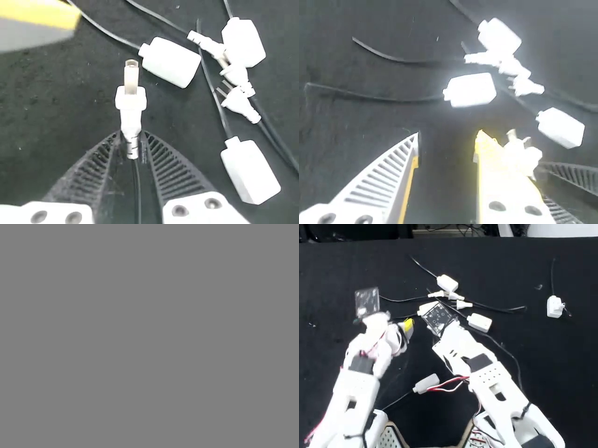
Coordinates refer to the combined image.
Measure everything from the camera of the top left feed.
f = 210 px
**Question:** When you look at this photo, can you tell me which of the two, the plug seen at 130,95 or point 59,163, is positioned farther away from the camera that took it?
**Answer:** point 59,163

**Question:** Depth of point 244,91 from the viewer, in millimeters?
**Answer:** That's 210 millimeters.

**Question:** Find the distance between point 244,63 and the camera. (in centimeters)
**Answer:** I'd estimate 21.2 centimeters.

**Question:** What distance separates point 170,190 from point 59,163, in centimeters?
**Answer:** 11.5 centimeters or so.

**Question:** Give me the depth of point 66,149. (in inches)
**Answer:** Somewhere near 6.8 inches.

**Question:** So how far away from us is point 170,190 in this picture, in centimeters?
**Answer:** About 8.5 centimeters.

